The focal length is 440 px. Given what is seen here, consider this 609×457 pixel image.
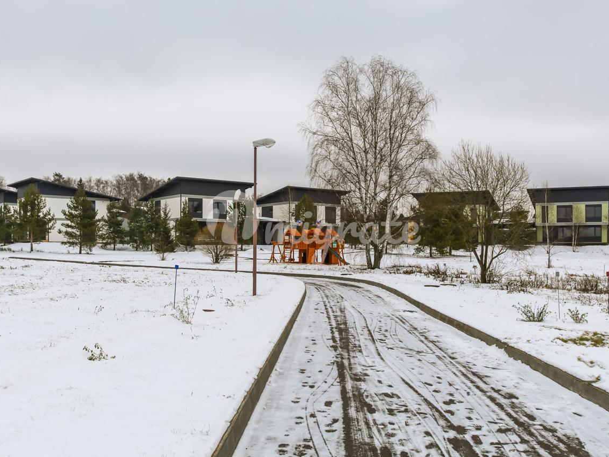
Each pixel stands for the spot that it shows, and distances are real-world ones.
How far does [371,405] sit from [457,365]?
2428mm

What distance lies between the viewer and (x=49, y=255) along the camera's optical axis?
4240 cm

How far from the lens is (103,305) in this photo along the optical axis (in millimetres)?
11898

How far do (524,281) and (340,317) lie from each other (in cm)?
1175

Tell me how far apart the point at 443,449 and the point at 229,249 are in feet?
127

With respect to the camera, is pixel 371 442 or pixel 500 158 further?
pixel 500 158

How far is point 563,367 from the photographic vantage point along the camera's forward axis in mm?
6069

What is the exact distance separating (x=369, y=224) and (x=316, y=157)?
214 inches

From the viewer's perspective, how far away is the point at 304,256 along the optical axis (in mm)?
37509

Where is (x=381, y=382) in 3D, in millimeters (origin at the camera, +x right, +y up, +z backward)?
(1050, -2112, -6053)

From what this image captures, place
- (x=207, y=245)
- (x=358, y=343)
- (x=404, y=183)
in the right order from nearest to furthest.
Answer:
(x=358, y=343) < (x=404, y=183) < (x=207, y=245)

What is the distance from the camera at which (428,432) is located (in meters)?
4.40

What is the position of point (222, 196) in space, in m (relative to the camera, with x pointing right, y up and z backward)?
(-11.22, 4.41, -61.07)

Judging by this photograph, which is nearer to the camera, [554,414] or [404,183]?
[554,414]

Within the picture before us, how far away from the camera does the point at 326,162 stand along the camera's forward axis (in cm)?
2835

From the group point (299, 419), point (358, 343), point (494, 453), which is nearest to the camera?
point (494, 453)

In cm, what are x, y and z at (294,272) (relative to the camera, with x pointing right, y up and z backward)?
(-65, -287, -2871)

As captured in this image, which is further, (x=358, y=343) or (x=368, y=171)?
(x=368, y=171)

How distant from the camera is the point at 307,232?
3650 centimetres

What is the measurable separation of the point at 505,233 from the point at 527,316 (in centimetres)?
959

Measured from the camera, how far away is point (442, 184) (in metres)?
20.2

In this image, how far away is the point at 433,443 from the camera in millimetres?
4143

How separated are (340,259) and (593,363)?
2887 centimetres
